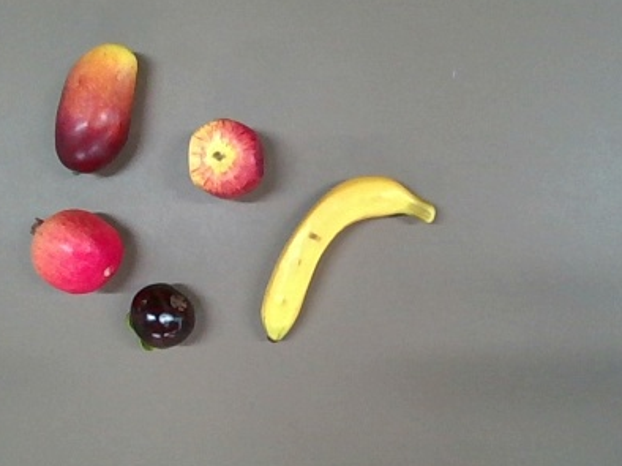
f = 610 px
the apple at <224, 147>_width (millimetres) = 64
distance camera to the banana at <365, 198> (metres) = 0.544
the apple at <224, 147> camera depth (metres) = 0.524
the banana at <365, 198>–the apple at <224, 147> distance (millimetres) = 131
